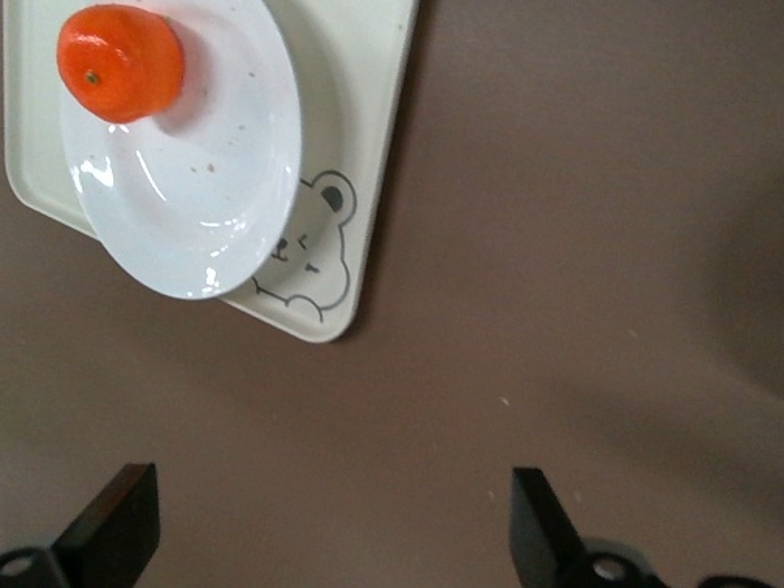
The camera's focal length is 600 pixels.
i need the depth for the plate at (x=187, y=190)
Around 44.0cm.
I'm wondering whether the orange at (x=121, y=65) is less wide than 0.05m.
no
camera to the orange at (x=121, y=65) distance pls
36.4cm or so.
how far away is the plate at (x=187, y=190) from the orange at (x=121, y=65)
About 10.2cm.
